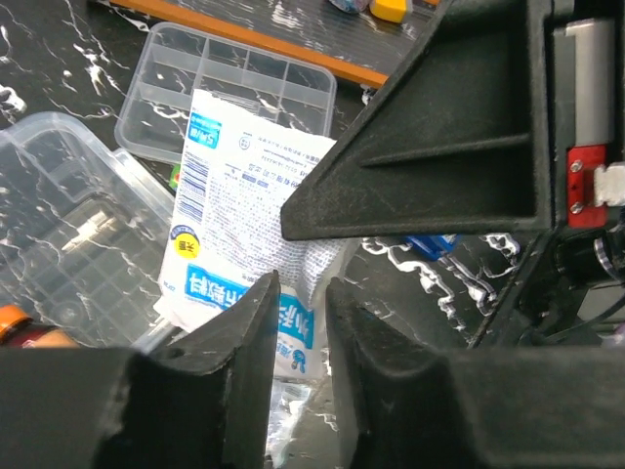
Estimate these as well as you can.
> How is the medicine kit positioned relative to the camera? Give its x, y, z in cm, where the axes are x right, y down, z forward.
[-19.5, -5.5, 30.0]
> Starting at the gripper's fingertips, how far do you go along each camera axis (x right, y down, z forward) to get to the flat packet? Answer in cm as x, y, z.
[-2.1, -3.8, -0.2]
